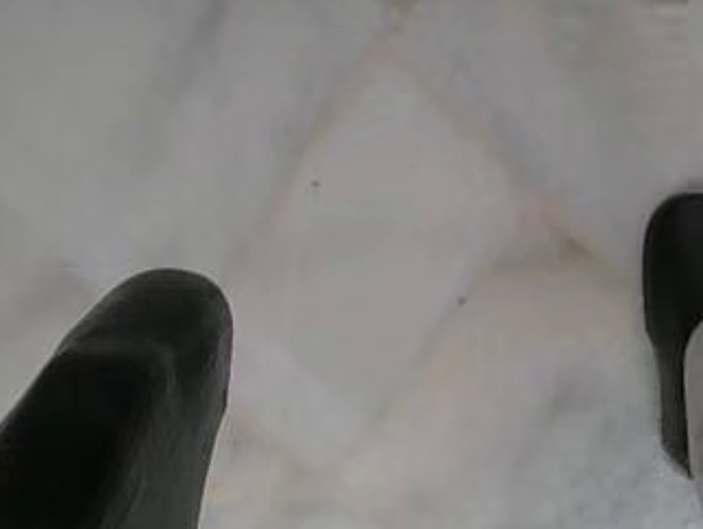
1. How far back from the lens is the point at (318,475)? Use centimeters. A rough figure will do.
Roughly 64 centimeters from the viewpoint.
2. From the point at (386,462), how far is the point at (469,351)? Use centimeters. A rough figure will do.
Best guess: 10 centimeters.
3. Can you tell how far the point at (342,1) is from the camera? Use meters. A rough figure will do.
Around 0.60 meters.
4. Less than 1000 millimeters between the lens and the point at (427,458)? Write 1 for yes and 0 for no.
1
